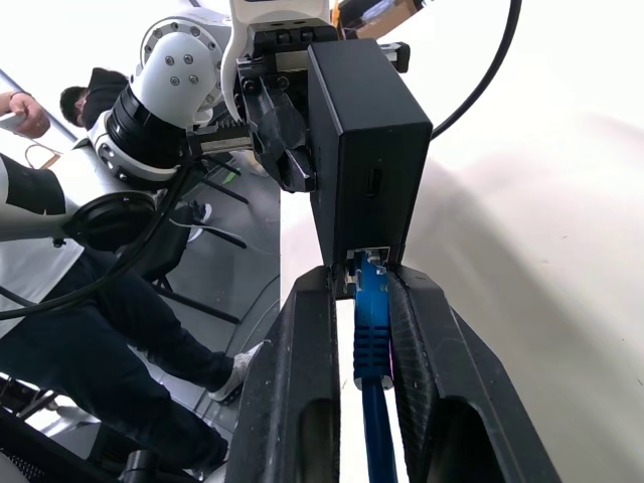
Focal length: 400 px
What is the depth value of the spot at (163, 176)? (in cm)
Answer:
28.2 cm.
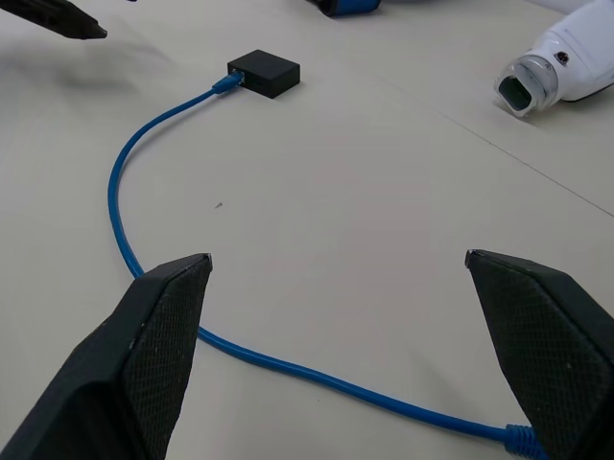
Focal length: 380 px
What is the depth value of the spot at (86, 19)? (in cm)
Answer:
30.9 cm.
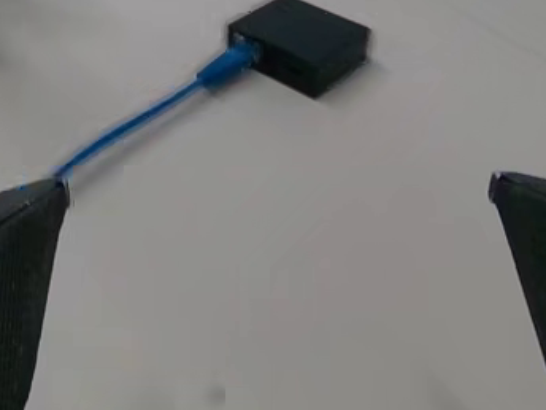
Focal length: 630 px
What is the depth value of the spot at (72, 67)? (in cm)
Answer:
27.3 cm.
